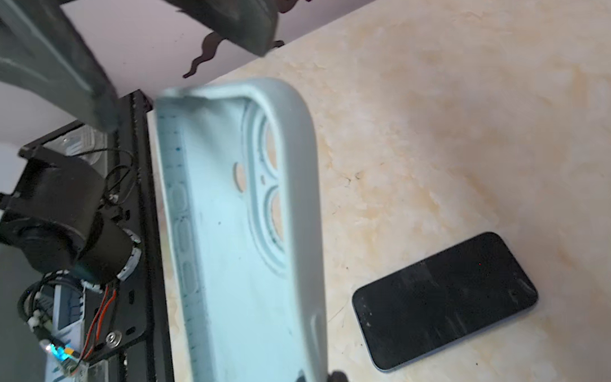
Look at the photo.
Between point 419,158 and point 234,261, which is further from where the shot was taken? point 419,158
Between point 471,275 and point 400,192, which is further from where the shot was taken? point 400,192
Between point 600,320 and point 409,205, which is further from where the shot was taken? point 409,205
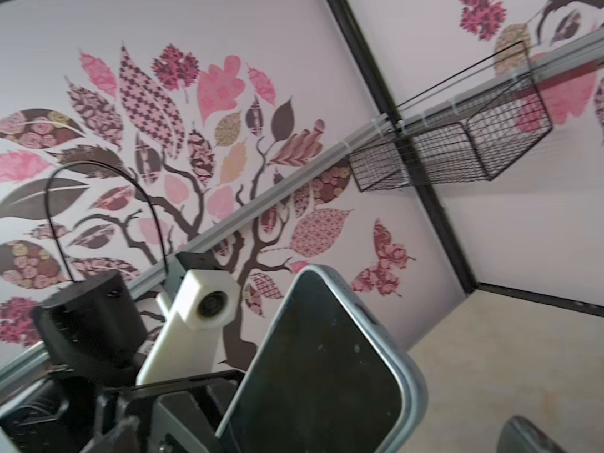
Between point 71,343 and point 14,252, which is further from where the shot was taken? point 14,252
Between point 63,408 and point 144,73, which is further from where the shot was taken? point 144,73
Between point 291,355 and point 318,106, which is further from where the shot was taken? point 318,106
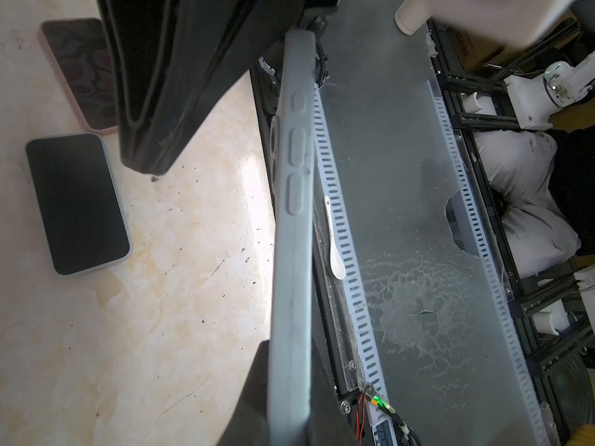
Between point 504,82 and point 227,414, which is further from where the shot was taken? point 504,82
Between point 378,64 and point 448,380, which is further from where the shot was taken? point 378,64
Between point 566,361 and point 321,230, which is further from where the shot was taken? point 566,361
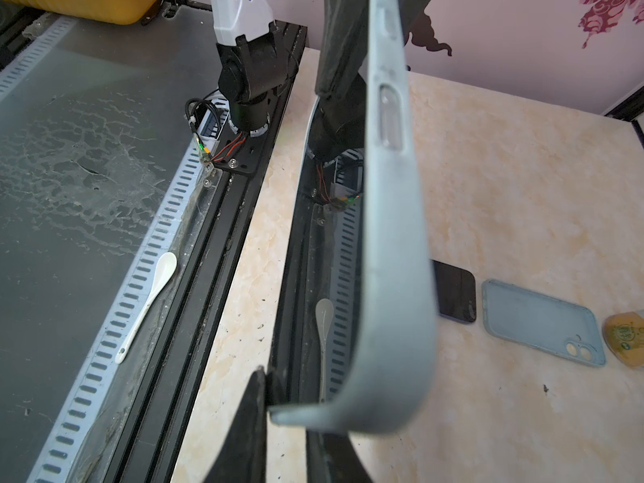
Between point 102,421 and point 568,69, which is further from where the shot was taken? point 568,69
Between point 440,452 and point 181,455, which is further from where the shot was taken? point 440,452
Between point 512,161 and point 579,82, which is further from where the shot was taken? point 579,82
